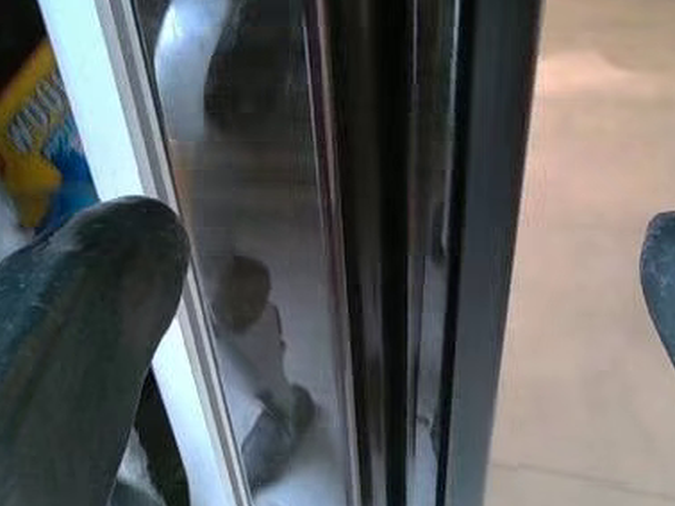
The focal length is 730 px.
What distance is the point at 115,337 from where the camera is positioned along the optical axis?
7.8 centimetres

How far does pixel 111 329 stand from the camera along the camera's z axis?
76 millimetres

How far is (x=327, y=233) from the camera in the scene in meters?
0.15

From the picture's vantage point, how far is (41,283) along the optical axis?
0.227 feet

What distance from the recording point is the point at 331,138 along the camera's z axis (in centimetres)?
12.9

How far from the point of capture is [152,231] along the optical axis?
92 millimetres

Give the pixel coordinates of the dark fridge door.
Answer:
(416, 154)

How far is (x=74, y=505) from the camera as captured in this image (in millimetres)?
69

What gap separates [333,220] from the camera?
0.14m

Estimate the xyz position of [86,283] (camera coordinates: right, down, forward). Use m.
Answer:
(-0.025, 0.003, 0.072)

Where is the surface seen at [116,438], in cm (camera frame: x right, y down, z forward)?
(-2.4, 2.0, 7.9)
